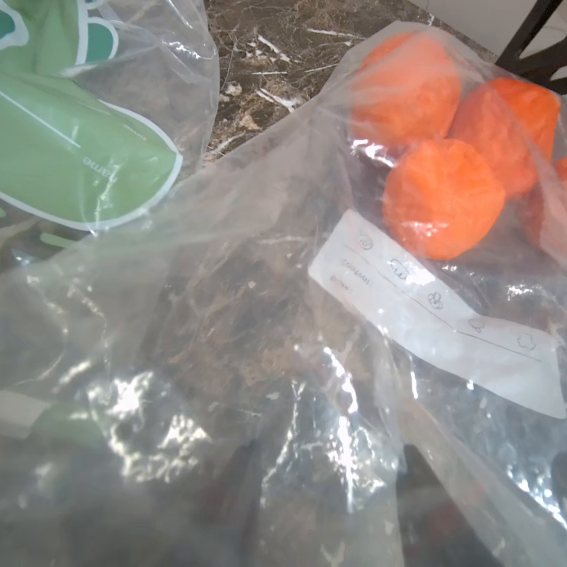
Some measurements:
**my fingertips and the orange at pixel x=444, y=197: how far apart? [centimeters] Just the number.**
15

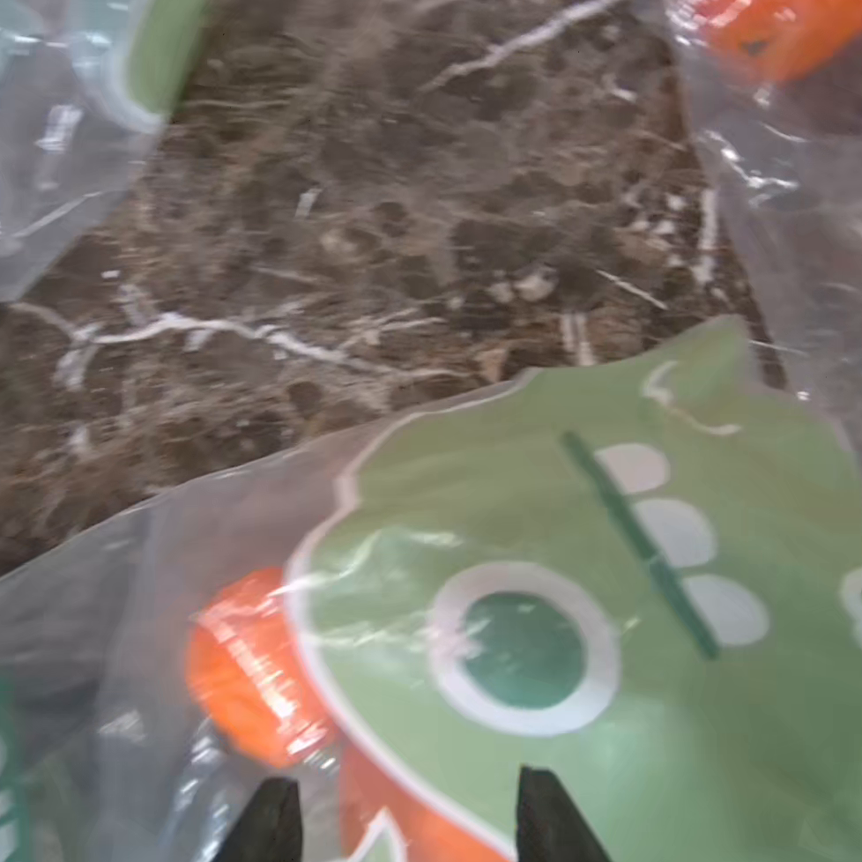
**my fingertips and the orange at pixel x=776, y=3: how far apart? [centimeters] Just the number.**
25

